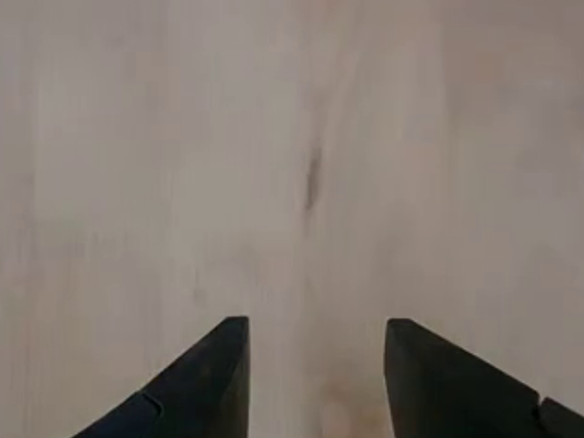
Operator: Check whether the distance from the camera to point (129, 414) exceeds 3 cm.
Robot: yes
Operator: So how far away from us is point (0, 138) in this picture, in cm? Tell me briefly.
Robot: In camera coordinates, point (0, 138) has a depth of 20.0 cm.
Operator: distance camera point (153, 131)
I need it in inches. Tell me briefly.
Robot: Point (153, 131) appears at a camera distance of 7.7 in.
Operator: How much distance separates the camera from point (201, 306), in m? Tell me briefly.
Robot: The z-distance from the camera to point (201, 306) is 0.187 m.
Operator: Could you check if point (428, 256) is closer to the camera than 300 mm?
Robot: yes
